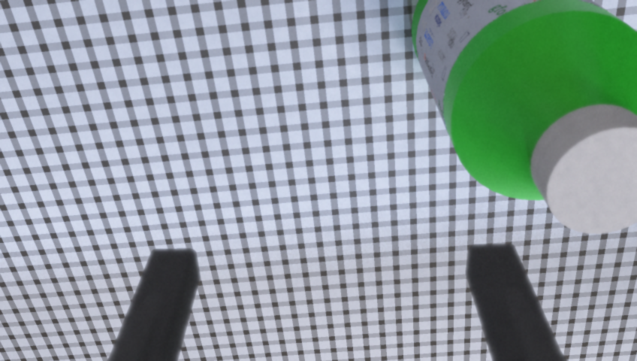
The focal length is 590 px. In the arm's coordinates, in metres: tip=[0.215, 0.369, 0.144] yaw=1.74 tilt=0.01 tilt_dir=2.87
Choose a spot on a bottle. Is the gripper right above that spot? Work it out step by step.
Bottle: at (538, 101)
Going straight down, the gripper lands at: (326, 20)
Error right in the image: about 0.055 m
Error up in the image: about 0.009 m (measured in the arm's xy plane; from this camera angle, the point appears below the landing spot)
Image right, in the arm's axes = (cos(yaw), sin(yaw)) = (cos(1.74), sin(1.74)) = (-0.168, 0.986)
Image up, in the arm's axes = (-sin(yaw), cos(yaw)) = (-0.986, -0.168)
Move = error right * image right + error up * image up = 0.055 * (-0.168, 0.986) + 0.009 * (-0.986, -0.168) = (-0.018, 0.053) m
New position = tip + move = (0.215, 0.369) + (-0.018, 0.053) = (0.197, 0.422) m
Length of the move = sqrt((-0.018)^2 + 0.053^2) = 0.056 m
Lined up (within 0.02 m)? 0.056 >= 0.02, so no
